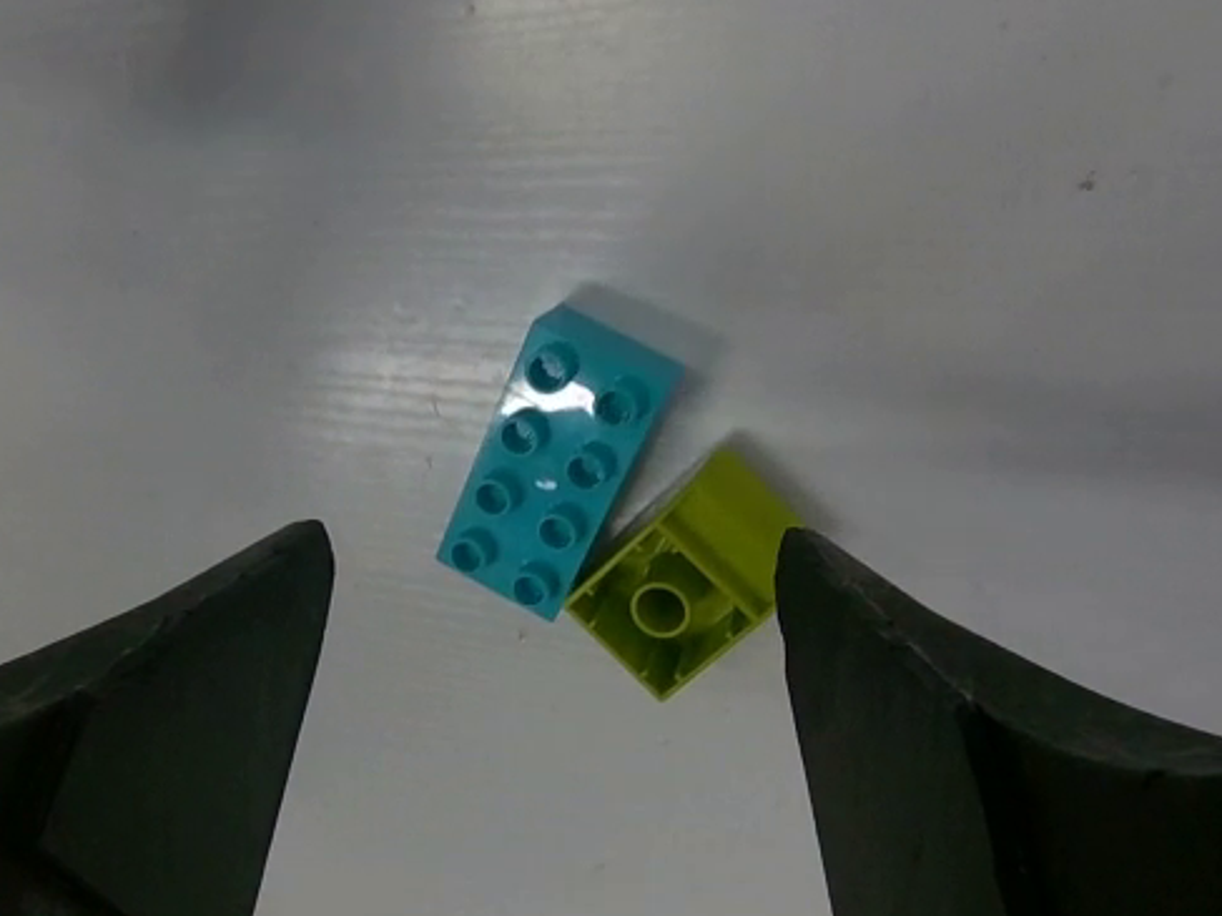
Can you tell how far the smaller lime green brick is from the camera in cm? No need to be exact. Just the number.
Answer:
21
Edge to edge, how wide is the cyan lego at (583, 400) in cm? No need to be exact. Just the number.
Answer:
3
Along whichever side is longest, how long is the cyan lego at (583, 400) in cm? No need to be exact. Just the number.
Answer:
7
